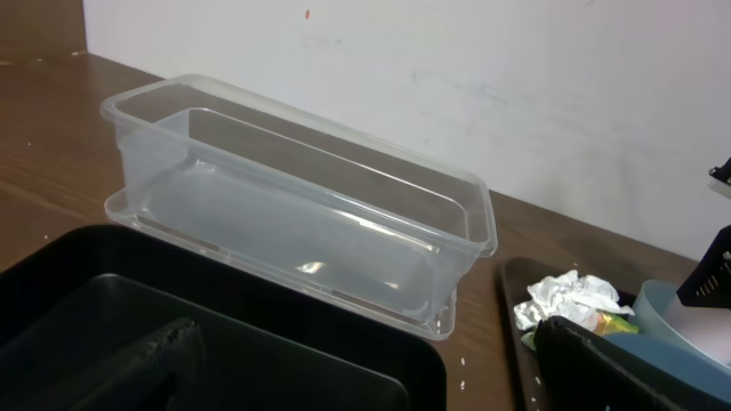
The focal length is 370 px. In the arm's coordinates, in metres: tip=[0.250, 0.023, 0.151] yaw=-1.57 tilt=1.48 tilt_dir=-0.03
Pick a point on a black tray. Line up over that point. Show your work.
Black tray: pixel (300, 355)
Where the gripper would land: below the image
Gap right in the image ≈ 0.002 m
Gap up in the image ≈ 0.109 m
Image right, in the arm's axes = (cos(yaw), sin(yaw)) = (cos(-1.57), sin(-1.57)) = (0.001, -1.000)
Image up, in the arm's axes = (-sin(yaw), cos(yaw)) = (1.000, 0.001)
Move = gap right × image right + gap up × image up = 0.002 × (0.001, -1.000) + 0.109 × (1.000, 0.001) = (0.109, -0.002) m
New position = tip + move = (0.250, 0.023) + (0.109, -0.002) = (0.359, 0.021) m
Length of the move = √(0.109² + (-0.002)²) = 0.109 m
Lined up before the move (within 0.02 m)? 0.109 ≥ 0.02, so no
